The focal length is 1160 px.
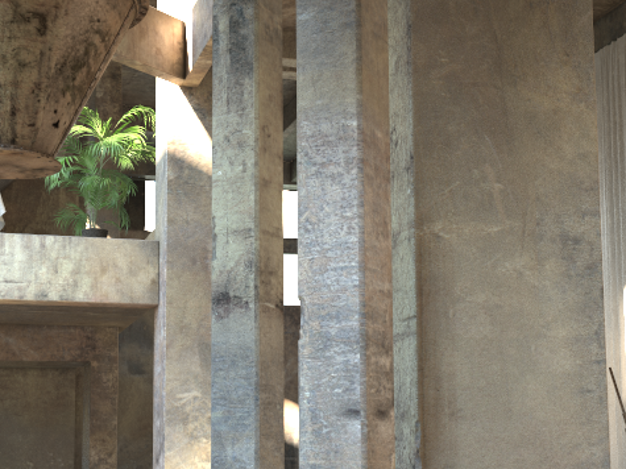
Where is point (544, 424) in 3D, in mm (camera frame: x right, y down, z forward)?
(1199, 984, 5897)

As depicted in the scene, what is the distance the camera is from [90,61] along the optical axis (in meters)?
8.08

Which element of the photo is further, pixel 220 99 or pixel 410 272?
pixel 220 99

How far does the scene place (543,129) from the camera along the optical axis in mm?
6212

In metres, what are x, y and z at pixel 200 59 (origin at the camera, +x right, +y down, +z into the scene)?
(-1.14, -1.78, 12.07)

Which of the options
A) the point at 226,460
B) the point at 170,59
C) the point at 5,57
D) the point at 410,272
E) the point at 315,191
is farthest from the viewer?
the point at 170,59

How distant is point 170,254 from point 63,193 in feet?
55.9

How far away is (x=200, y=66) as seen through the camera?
12.3 metres

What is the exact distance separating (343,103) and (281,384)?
2285mm

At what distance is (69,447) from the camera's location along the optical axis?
27734 mm

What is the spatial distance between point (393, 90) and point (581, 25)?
1119 mm

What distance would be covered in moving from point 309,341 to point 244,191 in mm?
2031

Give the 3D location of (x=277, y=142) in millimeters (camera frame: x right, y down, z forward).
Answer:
(-213, -552, 7096)

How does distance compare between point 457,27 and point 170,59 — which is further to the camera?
point 170,59

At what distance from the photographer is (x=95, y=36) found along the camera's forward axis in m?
8.03

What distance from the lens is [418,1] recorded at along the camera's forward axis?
6.13 metres

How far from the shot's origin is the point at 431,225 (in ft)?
19.4

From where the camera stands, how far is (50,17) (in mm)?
7722

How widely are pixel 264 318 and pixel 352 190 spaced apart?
1.91 m

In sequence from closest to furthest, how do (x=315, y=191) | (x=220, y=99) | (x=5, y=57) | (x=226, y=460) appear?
(x=315, y=191) < (x=226, y=460) < (x=220, y=99) < (x=5, y=57)

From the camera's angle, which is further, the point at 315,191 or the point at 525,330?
the point at 525,330

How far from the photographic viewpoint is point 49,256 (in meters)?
12.5

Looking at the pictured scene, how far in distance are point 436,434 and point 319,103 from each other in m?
1.76
